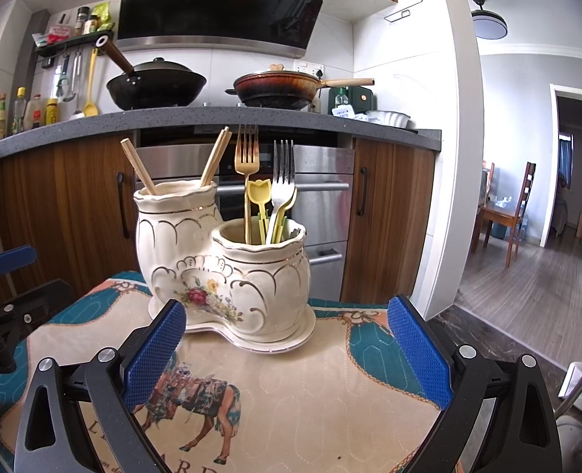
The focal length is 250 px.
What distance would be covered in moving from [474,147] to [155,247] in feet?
3.81

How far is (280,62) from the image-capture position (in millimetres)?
1051

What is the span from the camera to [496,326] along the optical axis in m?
0.91

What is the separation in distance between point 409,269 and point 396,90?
0.84 metres

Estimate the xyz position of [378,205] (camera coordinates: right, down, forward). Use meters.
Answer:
(0.296, -0.103, 0.817)

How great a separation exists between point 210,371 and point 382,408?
0.15 m

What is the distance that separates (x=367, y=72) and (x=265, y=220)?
1.32 meters

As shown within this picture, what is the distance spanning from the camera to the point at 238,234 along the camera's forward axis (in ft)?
0.79

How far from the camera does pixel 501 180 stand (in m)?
2.38

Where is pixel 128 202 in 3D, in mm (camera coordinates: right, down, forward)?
(-374, -75, 494)

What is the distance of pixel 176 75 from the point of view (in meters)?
0.59

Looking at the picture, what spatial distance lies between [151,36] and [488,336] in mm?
2026

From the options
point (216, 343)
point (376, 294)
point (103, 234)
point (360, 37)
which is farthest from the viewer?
point (360, 37)

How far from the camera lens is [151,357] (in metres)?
0.07

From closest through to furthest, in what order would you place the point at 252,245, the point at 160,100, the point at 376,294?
the point at 252,245 < the point at 160,100 < the point at 376,294

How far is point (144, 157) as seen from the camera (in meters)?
0.48

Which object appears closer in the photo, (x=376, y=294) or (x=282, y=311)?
(x=282, y=311)

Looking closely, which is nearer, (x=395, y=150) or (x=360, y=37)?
(x=395, y=150)

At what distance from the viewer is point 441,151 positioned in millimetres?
844

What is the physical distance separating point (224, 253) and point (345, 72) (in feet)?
4.65

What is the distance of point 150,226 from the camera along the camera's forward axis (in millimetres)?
195

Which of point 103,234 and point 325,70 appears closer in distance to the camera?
point 103,234

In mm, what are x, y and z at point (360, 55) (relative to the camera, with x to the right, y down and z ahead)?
(397, -1024, 1133)
